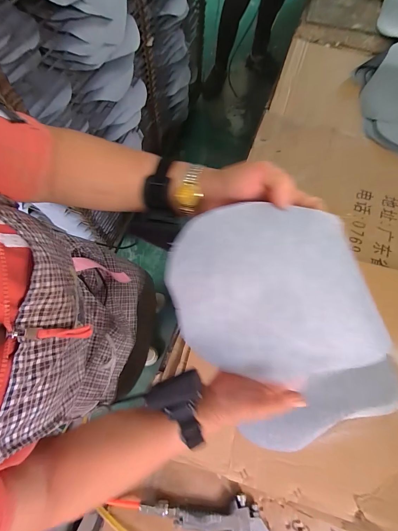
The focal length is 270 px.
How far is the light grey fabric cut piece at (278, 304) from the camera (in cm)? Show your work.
Edges: (168, 293), (369, 293)
Real span ≈ 22.1 cm
Apparent span = 369 − 168 = 201 px
Distance = focal length × real span ÷ apparent span = 270 × 22.1 ÷ 201 = 29.7 cm
